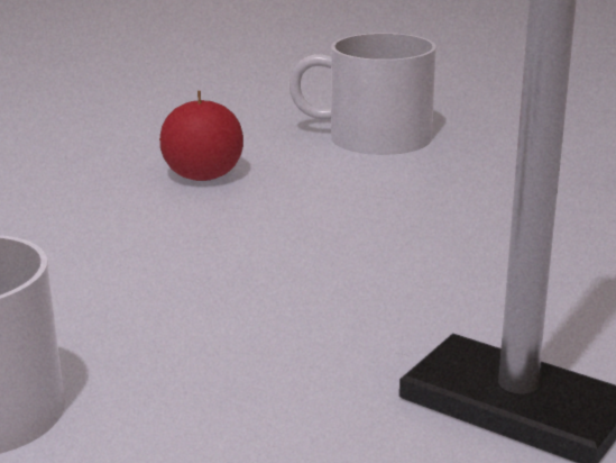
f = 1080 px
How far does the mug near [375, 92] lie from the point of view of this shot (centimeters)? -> 87.7 centimetres
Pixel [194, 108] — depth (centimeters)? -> 82.5 centimetres
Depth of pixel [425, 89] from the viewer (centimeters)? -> 89.1 centimetres
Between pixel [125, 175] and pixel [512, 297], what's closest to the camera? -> pixel [512, 297]
